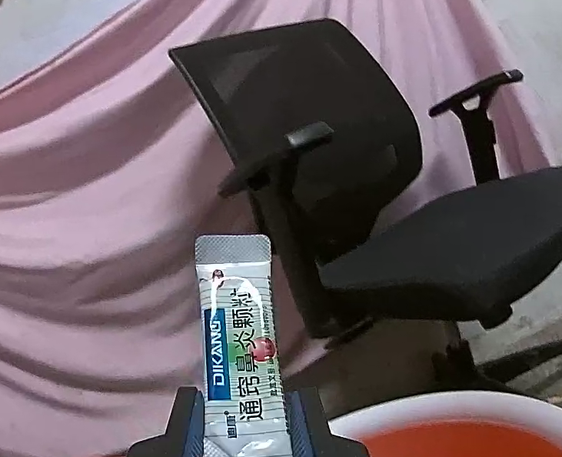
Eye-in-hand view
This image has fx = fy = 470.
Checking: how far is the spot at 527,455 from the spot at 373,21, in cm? 102.3 cm
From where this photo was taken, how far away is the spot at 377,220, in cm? 104.2 cm
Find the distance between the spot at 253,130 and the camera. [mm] 800 mm
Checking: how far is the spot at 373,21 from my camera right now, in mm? 1051 mm
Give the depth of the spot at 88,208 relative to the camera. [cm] 102.2 cm
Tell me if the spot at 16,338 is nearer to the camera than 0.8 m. nope
